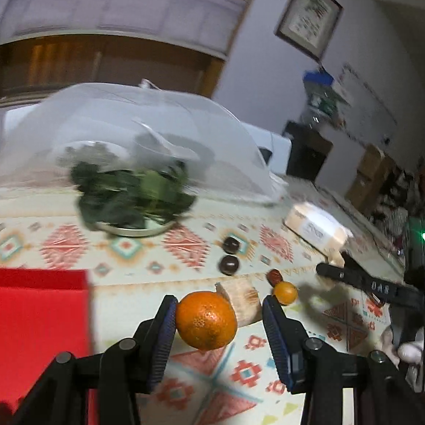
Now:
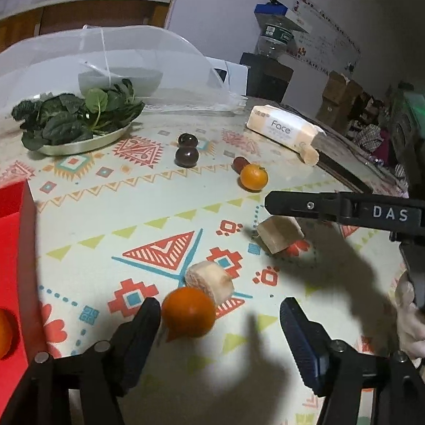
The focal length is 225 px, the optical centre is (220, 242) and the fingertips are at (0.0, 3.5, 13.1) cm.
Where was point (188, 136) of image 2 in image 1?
[232, 241]
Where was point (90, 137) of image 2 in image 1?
[143, 224]
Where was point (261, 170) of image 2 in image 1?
[293, 288]
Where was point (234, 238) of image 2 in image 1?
[258, 352]
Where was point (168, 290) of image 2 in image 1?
[202, 391]
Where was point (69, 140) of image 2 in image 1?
[124, 225]
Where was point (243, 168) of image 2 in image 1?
[277, 284]
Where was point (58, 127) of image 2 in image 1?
[115, 211]
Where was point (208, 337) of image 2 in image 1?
out of view
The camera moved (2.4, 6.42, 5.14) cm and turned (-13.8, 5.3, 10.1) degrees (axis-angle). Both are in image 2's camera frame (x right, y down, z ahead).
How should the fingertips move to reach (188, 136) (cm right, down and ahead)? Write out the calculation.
In image 1: (232, 241)
Lens distortion: too large to triangulate
Depth ~ 29.0 cm
Right of the camera ~ -4.5 cm
Down from the camera ~ -14.8 cm
From the fingertips = (right, down, depth) - fingertips = (-4.5, -14.8, 29.0) - (0.0, 3.5, 13.1) = (-4.5, -18.3, 15.9) cm
Between the fingers? no
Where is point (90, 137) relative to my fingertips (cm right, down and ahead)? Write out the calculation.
In image 1: (143, 224)
Lens distortion: too large to triangulate
Depth ~ 23.9 cm
Right of the camera ~ -17.4 cm
Down from the camera ~ -13.9 cm
From the fingertips = (right, down, depth) - fingertips = (-17.4, -13.9, 23.9) - (0.0, 3.5, 13.1) = (-17.4, -17.4, 10.8) cm
Between the fingers? no
